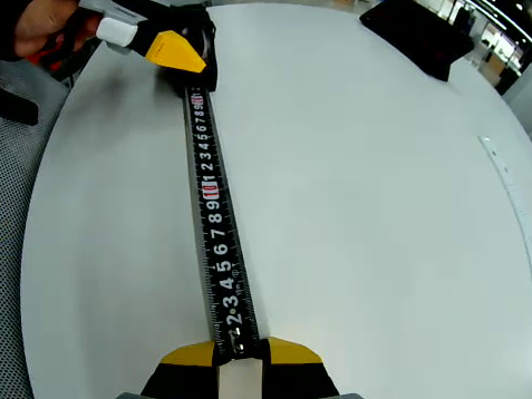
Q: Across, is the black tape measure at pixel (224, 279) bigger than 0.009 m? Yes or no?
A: yes
